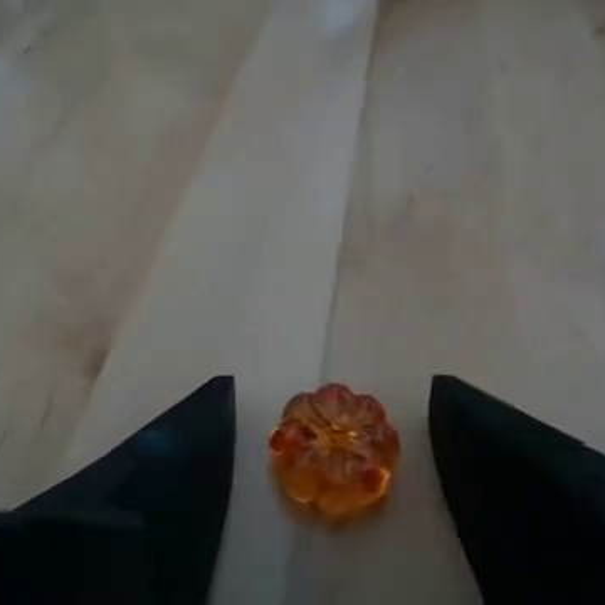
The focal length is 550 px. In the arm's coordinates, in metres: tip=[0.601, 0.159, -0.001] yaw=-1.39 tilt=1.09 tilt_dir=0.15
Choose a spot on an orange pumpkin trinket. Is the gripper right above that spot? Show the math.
Orange pumpkin trinket: pixel (333, 449)
Spot straight below the gripper: (327, 399)
Offset right in the picture: about -0.001 m
Offset up in the picture: about -0.015 m
Picture right, in the arm's axes = (cos(yaw), sin(yaw)) = (cos(-1.39), sin(-1.39)) = (0.180, -0.984)
Picture up, in the arm's axes = (-sin(yaw), cos(yaw)) = (0.984, 0.180)
Move = offset right * picture right + offset up * picture up = -0.001 * (0.180, -0.984) + (-0.015) * (0.984, 0.180) = (-0.015, -0.002) m
Goal = tip + move = (0.601, 0.159) + (-0.015, -0.002) = (0.586, 0.157) m
Distance to move = sqrt((-0.015)^2 + (-0.002)^2) = 0.015 m
Lined up (within 0.02 m)? 0.015 < 0.02, so yes
